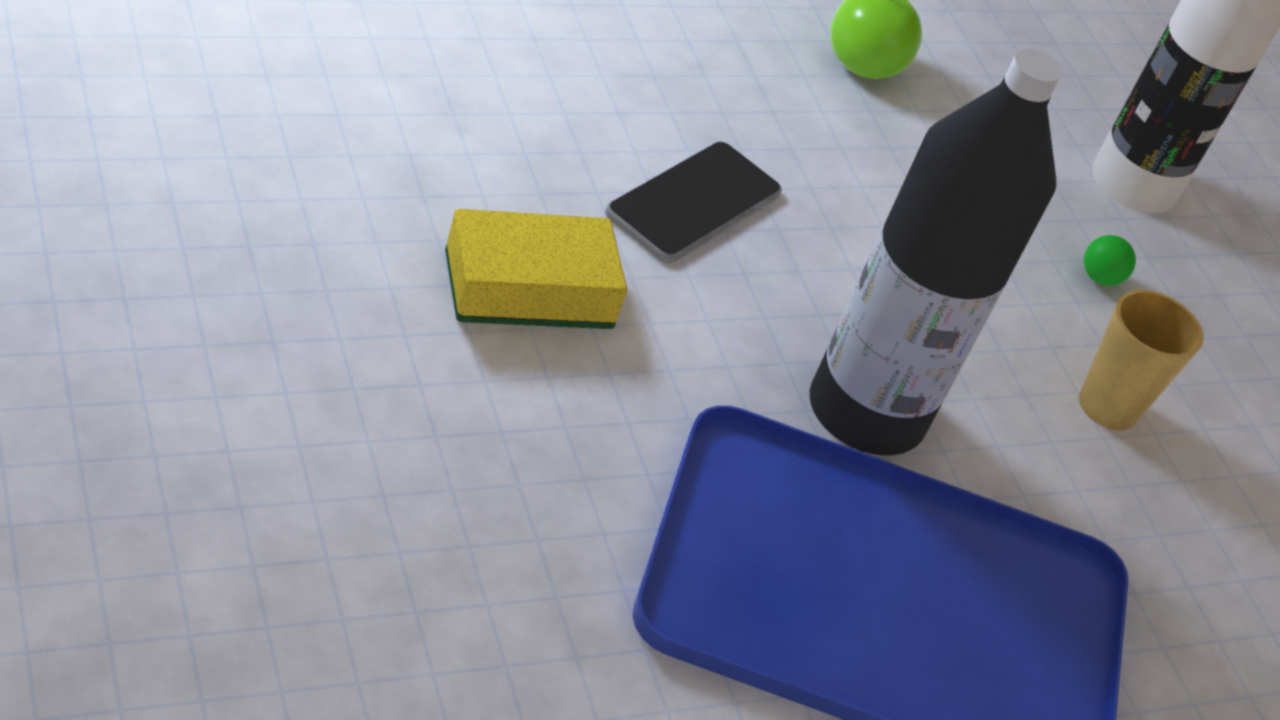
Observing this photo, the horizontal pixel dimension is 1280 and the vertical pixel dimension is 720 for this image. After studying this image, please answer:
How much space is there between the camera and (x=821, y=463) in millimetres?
1382

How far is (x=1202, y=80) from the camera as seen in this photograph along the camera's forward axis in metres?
1.580

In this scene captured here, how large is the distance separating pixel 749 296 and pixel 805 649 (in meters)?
0.313

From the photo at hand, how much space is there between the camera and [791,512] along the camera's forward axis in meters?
1.344

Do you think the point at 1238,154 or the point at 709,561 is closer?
the point at 709,561

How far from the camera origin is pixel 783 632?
1.273 meters

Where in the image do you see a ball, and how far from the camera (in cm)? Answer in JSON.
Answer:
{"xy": [1109, 260], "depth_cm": 156.8}

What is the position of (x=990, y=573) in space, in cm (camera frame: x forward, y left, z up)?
(135.2, -23.2, -14.1)

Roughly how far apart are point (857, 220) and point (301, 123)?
0.429 m

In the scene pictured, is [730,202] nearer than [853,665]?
No

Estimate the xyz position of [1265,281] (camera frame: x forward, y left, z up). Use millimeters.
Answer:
(1653, -507, 64)

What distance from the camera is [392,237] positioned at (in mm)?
1432

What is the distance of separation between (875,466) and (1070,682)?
0.639 ft

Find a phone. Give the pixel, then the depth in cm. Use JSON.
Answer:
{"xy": [693, 201], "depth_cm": 152.8}

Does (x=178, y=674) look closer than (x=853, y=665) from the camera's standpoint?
Yes

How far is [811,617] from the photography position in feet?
4.223

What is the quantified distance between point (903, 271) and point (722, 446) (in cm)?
17.5

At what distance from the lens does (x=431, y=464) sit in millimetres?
1299

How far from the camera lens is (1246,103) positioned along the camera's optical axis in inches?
71.91
